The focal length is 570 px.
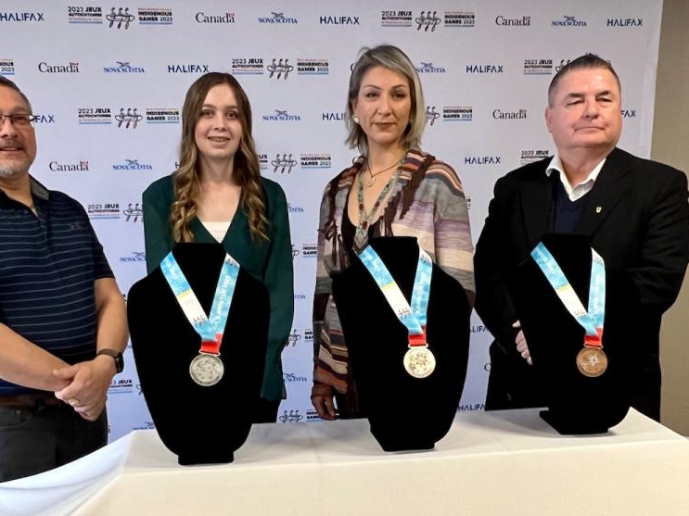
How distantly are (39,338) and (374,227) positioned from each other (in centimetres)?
104

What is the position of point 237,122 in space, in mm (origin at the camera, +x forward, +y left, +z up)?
(1862, 355, 450)

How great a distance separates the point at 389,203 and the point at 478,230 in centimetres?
135

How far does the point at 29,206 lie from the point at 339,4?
170cm

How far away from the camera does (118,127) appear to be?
2567 millimetres

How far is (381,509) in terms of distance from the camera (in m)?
1.15

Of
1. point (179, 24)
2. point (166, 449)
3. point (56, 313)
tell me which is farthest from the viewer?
point (179, 24)

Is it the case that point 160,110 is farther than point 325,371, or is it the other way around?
point 160,110

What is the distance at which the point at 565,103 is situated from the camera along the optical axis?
1774 mm

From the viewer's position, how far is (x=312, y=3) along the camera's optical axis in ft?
8.60

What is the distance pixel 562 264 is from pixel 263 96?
5.77ft

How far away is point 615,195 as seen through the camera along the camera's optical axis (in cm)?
177

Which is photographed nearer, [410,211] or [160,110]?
[410,211]

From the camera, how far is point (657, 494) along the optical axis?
123 cm

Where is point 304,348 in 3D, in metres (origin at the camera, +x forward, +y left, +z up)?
(2.86, 0.20, -0.46)

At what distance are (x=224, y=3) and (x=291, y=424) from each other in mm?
2000

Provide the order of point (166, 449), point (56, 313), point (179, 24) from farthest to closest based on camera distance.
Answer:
point (179, 24), point (56, 313), point (166, 449)

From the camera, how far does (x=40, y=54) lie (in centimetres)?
247

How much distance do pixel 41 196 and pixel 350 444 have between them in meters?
1.20

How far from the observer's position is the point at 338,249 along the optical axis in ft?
5.67

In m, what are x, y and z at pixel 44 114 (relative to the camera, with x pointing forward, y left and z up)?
(2.52, 1.37, 0.66)

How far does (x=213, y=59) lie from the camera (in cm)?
260

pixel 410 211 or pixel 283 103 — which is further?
pixel 283 103
